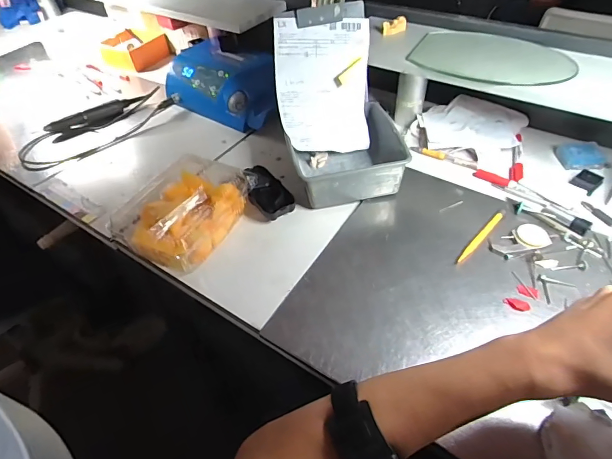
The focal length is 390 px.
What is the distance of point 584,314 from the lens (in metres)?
0.274

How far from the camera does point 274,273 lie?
0.515 m

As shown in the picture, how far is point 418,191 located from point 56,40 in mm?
1086

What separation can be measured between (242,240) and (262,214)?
0.048 metres

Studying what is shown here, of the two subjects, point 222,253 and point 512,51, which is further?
point 512,51

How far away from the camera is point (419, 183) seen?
1.973ft

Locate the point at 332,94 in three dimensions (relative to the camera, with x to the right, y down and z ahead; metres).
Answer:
(0.043, -0.216, 0.624)

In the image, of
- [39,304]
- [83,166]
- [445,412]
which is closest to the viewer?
[445,412]

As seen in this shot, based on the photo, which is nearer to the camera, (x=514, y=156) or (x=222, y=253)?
(x=222, y=253)

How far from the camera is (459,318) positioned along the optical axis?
1.445ft

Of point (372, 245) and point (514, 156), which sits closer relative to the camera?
point (372, 245)

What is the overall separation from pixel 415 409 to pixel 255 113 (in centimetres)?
57.4

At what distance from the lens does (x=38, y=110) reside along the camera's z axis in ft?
2.724

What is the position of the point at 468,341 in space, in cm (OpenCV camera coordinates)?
(17.6, 12.1, 42.2)

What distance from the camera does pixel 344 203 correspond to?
0.584 meters

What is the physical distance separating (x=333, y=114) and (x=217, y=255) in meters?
0.295

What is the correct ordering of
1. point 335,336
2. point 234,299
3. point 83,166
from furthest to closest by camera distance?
point 83,166
point 234,299
point 335,336

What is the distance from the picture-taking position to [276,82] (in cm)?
61.4

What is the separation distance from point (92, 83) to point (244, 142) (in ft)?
1.480

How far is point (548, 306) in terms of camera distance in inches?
17.70

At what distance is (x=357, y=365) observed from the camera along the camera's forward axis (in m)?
0.416

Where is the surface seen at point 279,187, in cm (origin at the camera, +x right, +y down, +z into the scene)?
(-4.0, -6.2, 57.4)

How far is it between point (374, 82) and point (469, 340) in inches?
21.24
